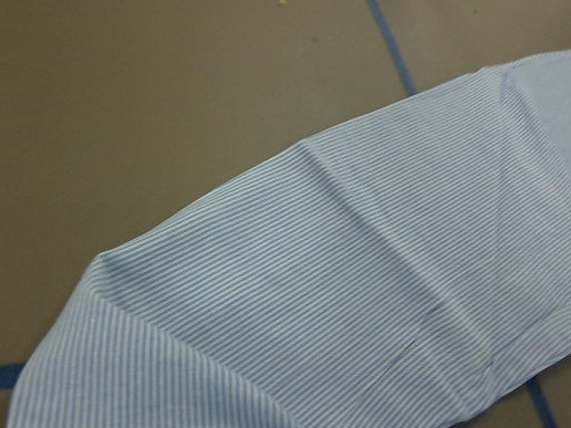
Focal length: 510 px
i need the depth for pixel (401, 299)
About 0.289 meters.
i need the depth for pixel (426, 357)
About 0.275 meters.
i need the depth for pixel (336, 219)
About 0.301 meters.
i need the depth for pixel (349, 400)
About 0.245 meters.
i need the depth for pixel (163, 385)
About 0.205 meters.
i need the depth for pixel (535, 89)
About 0.458 meters.
